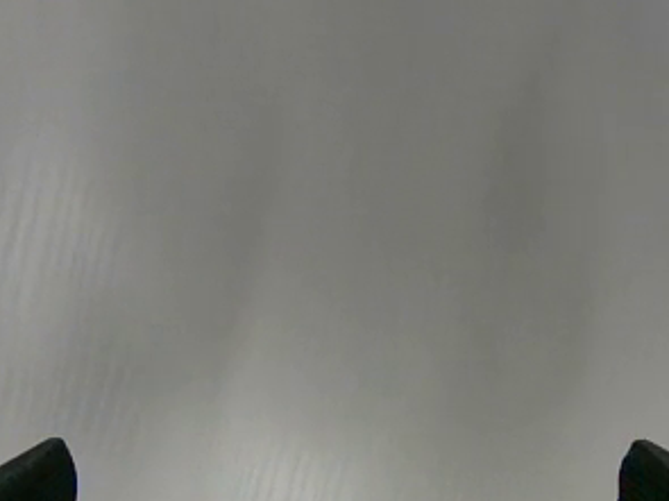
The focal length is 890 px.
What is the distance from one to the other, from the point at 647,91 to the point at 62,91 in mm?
229

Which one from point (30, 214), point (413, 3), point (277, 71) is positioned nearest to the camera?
point (30, 214)

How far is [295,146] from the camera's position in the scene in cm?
30.8

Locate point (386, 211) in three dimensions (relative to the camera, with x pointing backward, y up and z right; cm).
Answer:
(-32.2, 1.3, 1.9)

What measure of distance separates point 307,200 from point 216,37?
0.196 feet

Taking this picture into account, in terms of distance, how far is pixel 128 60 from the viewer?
0.939ft

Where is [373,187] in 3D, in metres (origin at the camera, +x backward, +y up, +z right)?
(-0.320, 0.022, 0.014)

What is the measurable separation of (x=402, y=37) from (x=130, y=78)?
97mm

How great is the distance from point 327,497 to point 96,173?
0.136 meters

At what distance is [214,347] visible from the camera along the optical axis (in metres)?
0.297

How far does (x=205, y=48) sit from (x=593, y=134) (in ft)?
0.518

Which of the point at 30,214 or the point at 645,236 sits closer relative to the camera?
the point at 30,214

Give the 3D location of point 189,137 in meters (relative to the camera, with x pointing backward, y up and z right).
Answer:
(-0.294, 0.036, -0.046)

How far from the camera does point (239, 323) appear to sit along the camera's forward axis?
0.300m

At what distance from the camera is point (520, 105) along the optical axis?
345mm

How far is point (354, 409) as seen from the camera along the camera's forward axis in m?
0.318

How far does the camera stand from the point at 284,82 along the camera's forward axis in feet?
1.006

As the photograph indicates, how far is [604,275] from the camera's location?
0.363 meters

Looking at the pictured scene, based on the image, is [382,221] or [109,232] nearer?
[109,232]

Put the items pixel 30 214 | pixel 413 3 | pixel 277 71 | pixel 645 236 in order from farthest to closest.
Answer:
pixel 645 236 > pixel 413 3 > pixel 277 71 > pixel 30 214

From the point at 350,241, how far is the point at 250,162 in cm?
4.5

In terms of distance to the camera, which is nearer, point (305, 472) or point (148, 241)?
point (148, 241)

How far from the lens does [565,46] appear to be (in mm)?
353
